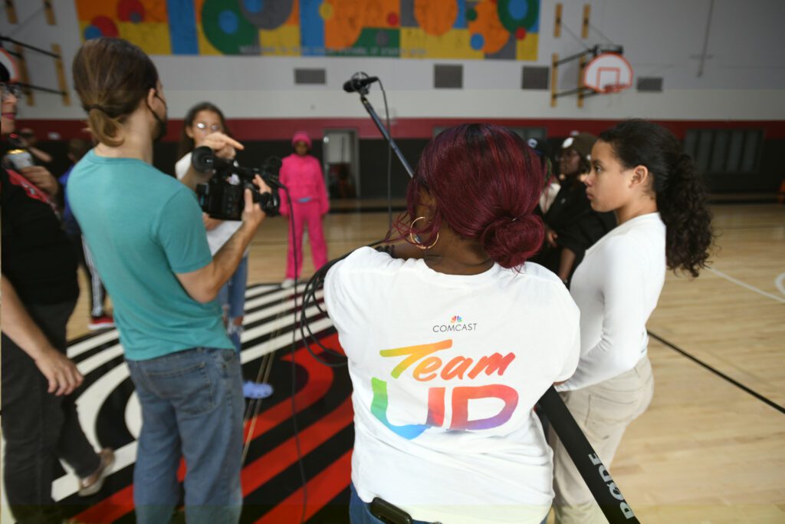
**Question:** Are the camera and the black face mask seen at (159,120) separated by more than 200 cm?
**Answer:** Nope.

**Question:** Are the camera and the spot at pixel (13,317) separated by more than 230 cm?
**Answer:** Nope.

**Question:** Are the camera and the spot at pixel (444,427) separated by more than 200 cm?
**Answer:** Nope.

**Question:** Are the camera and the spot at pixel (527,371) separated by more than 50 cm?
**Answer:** Yep.

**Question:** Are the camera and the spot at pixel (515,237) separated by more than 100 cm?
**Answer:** Nope.

